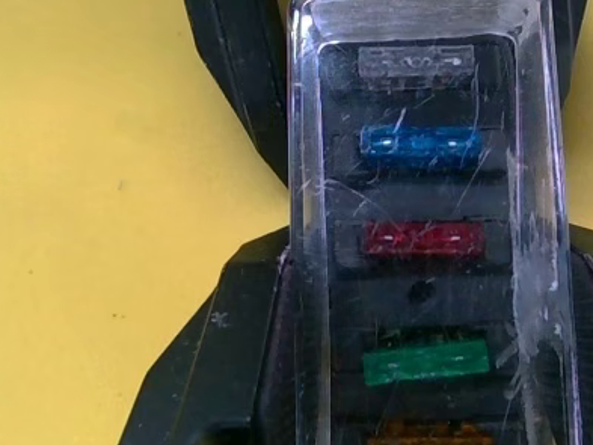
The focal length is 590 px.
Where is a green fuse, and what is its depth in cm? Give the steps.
Position in the image: (426, 359)
Edge pixels: (364, 367), (487, 353)
Span in the image = √((487 − 364)² + (367 − 353)²) = 124 px
Physical span ≈ 1.7 cm
Depth = focal length × physical span / span in the image = 590 × 1.7 / 124 = 8.1 cm
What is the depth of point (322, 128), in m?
0.090
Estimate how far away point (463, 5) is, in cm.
8.8
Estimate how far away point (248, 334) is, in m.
0.068
